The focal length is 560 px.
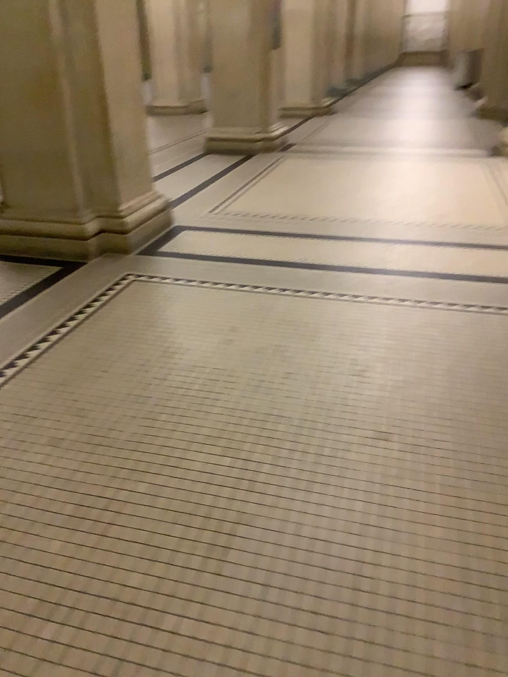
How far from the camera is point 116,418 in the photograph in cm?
203

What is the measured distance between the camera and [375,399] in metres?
2.08

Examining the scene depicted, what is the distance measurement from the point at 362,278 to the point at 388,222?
1087mm

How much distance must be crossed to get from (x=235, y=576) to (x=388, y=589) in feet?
1.24

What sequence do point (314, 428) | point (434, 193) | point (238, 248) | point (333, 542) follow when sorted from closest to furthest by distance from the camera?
point (333, 542) < point (314, 428) < point (238, 248) < point (434, 193)

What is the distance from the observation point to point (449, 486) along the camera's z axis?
1665mm

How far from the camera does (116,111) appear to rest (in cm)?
343

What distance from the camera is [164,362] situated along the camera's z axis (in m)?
2.38

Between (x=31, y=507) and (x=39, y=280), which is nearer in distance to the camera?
(x=31, y=507)

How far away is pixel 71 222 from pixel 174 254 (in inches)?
27.6

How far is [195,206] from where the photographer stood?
452 centimetres

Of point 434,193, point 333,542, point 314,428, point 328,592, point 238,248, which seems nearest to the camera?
point 328,592

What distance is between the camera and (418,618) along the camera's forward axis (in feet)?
4.23

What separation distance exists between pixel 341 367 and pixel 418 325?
55 centimetres

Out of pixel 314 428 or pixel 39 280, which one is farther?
pixel 39 280

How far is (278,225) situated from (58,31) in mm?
1828

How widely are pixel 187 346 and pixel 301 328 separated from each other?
54 cm

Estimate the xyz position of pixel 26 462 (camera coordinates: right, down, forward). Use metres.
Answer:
(-0.74, 0.43, 1.82)

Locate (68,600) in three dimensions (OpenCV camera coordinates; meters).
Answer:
(-0.45, 0.65, 1.36)

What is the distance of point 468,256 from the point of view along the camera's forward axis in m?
3.39

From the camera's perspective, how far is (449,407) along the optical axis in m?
2.02

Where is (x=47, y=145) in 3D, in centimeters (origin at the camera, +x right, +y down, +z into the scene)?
(-128, -116, 348)

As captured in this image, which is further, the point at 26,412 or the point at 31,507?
the point at 26,412
